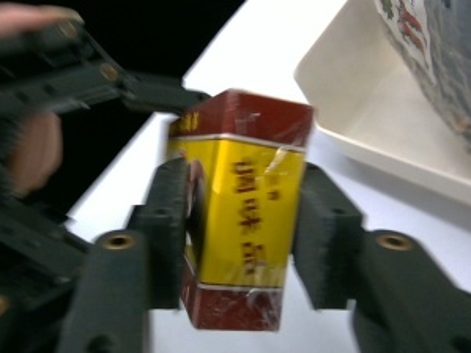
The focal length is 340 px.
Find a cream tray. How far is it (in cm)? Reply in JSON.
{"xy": [359, 117], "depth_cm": 30.2}
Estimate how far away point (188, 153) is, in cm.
11.8
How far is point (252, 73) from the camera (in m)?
0.462
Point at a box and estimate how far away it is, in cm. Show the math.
Pixel: (238, 211)
Opposite edges: (208, 328), (247, 92)
Size in the image = sqrt((247 - 208)^2 + (328 - 92)^2) = 239 px
Actual size ≈ 6.9 cm
Depth = focal length * actual size / size in the image = 340 * 6.9 / 239 = 9.8 cm
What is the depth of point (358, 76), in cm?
28.9
